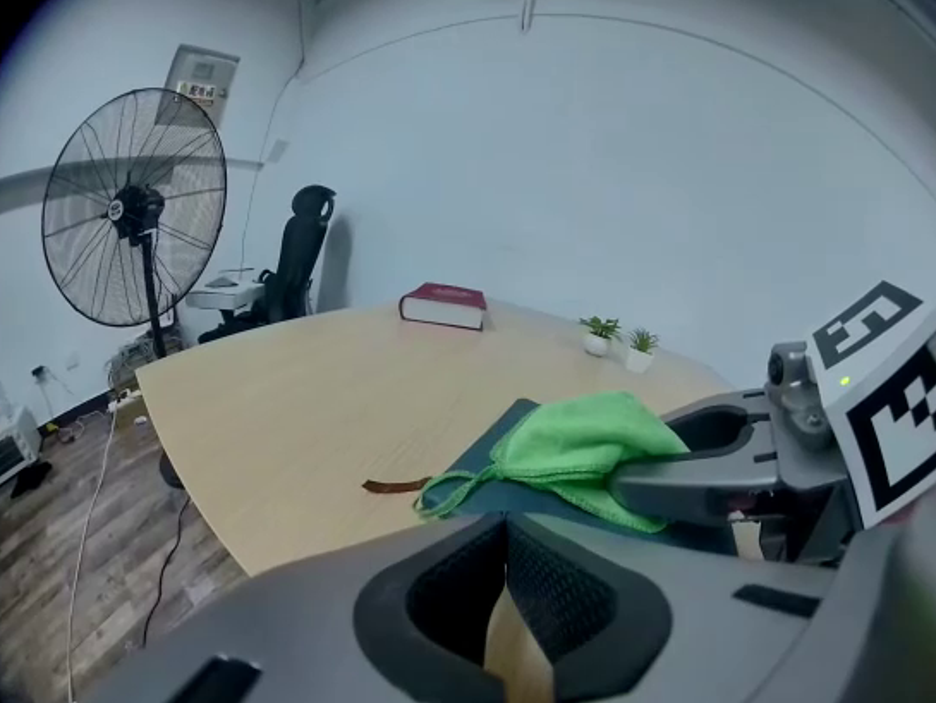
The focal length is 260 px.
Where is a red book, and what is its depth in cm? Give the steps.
Location: (440, 305)
Edges: (401, 298), (485, 310)
Apparent size = √((485 − 401)² + (310 − 298)²) = 85 px
Real size ≈ 17.1 cm
Depth = focal length × real size ÷ apparent size = 260 × 17.1 ÷ 85 = 52.3 cm
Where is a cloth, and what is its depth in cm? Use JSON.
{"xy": [562, 449], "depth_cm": 15.5}
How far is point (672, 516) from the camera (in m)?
0.12
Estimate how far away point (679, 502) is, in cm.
11.1
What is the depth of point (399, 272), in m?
1.19
